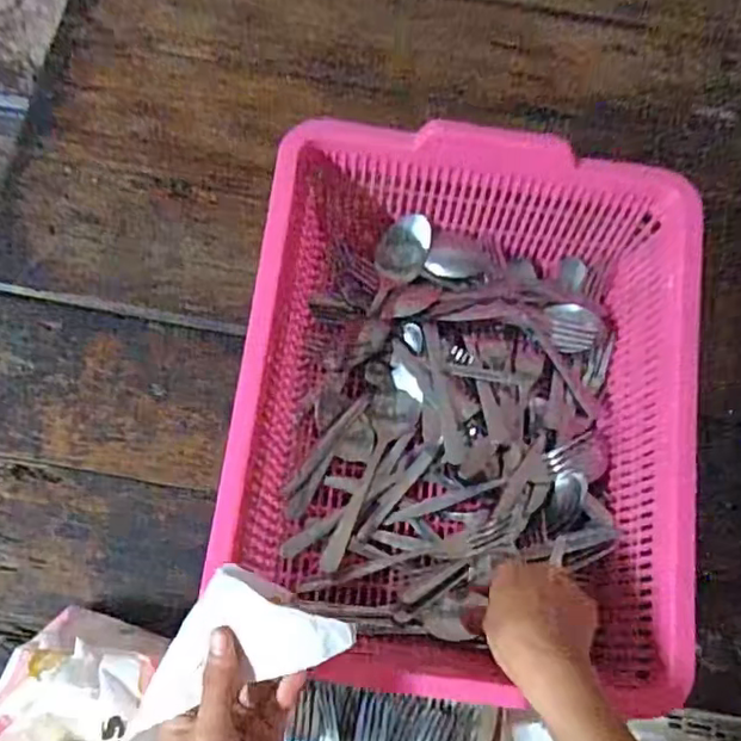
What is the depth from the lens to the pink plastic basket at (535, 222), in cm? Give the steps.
Edge pixels: (449, 119), (449, 699)
Real span across the view: about 43.1 cm
Apparent span = 699 - 119 = 580 px
Focal length: about 710 px
Depth = focal length * real span / apparent span = 710 * 43.1 / 580 = 52.8 cm
